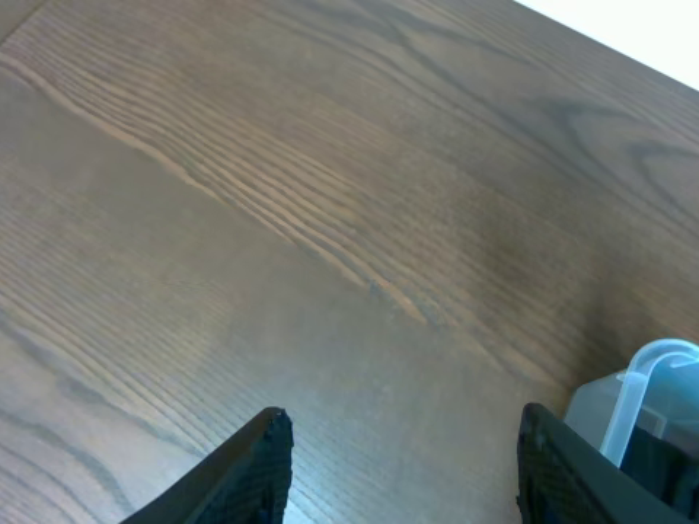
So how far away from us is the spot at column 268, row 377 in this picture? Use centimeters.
It's roughly 40.1 cm from the lens.

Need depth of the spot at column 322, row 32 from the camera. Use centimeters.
I'd estimate 49.8 cm.

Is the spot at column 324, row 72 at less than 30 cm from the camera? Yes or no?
No

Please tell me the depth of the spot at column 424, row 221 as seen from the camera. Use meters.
I'd estimate 0.432 m.

